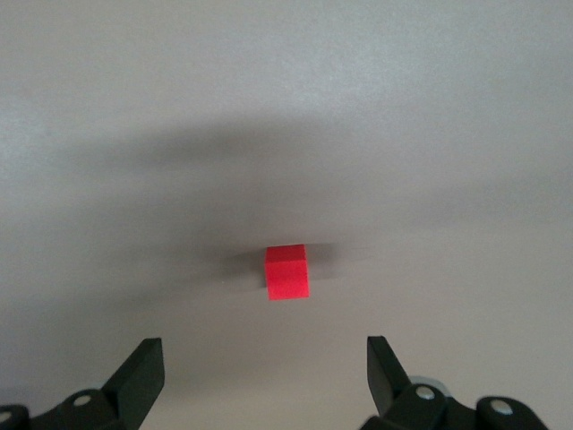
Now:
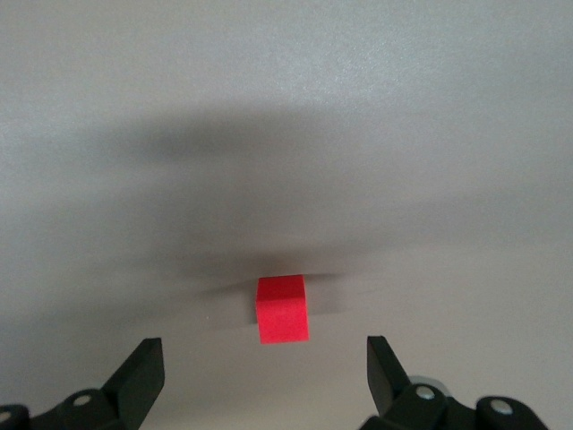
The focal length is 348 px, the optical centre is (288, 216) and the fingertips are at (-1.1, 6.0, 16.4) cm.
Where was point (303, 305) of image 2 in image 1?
[305, 267]
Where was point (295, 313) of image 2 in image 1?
[298, 273]
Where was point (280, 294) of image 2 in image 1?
[286, 258]
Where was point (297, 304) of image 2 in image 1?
[300, 266]
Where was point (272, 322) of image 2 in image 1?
[279, 281]
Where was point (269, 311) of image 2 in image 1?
[276, 272]
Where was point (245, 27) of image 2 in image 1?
[256, 37]
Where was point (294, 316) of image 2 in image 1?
[297, 276]
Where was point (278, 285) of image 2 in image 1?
[284, 253]
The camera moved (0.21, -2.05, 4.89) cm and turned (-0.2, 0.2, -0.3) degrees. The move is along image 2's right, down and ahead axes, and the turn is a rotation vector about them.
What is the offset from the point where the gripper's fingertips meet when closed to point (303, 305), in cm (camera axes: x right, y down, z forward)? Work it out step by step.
Same point in image 1: (305, 267)
Lens distortion: small
With the camera's turn undone = (305, 267) rotated by (0.2, -0.2, 0.3) degrees = (304, 266)
Disparity in y = 266 − 305 = -39 px
Pixels from centre = 266 − 216 = 50 px
Depth = (focal length × move down − pixels from centre × move ahead) ÷ disparity = (348 × (-2.05) − 50 × 4.89) ÷ (-39) = (-713.4 − 244.5) ÷ (-39) = -957.9 ÷ (-39) = 24.6 cm
Right of the camera = (x − centre x) × depth ÷ focal length = (303 − 288) × 24.6 ÷ 348 = 1.1 cm
Down from the camera = (y − centre y) × depth ÷ focal length = (305 − 216) × 24.6 ÷ 348 = 6.3 cm
Offset = (right, down, depth) − fingertips = (1.1, 6.3, 24.6) − (-1.1, 6.0, 16.4) = (2.2, 0.3, 8.2) cm
Between the fingers? no
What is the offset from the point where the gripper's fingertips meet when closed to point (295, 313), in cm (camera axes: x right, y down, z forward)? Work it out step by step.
Same point in image 1: (298, 273)
Lens distortion: small
With the camera's turn undone = (298, 273) rotated by (0.2, -0.2, 0.3) degrees = (296, 272)
Disparity in y = 272 − 313 = -41 px
Pixels from centre = 272 − 216 = 56 px
Depth = (focal length × move down − pixels from centre × move ahead) ÷ disparity = (348 × (-2.05) − 56 × 4.89) ÷ (-41) = (-713.4 − 273.84) ÷ (-41) = -987.24 ÷ (-41) = 24.1 cm
Right of the camera = (x − centre x) × depth ÷ focal length = (295 − 288) × 24.1 ÷ 348 = 0.5 cm
Down from the camera = (y − centre y) × depth ÷ focal length = (313 − 216) × 24.1 ÷ 348 = 6.7 cm
Offset = (right, down, depth) − fingertips = (0.5, 6.7, 24.1) − (-1.1, 6.0, 16.4) = (1.6, 0.7, 7.7) cm
Between the fingers? no
